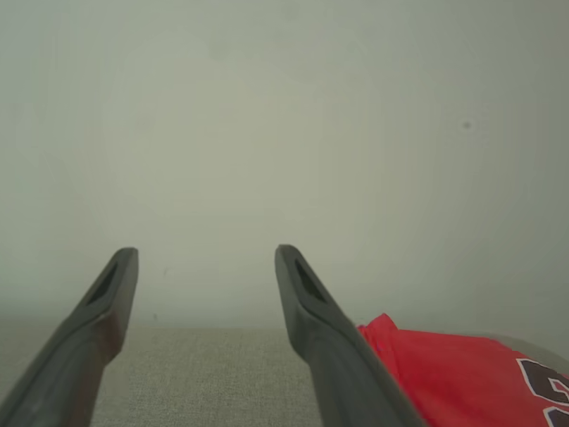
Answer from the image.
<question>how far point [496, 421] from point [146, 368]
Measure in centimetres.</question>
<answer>approximately 25.3cm</answer>
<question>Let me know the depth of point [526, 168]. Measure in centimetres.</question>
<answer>approximately 43.4cm</answer>
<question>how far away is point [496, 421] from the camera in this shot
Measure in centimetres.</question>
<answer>approximately 24.2cm</answer>
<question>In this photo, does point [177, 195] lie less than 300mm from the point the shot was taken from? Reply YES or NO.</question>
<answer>NO</answer>
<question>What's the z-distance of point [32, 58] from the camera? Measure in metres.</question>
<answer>approximately 0.355m</answer>
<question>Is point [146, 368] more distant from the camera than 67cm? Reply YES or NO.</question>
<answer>NO</answer>
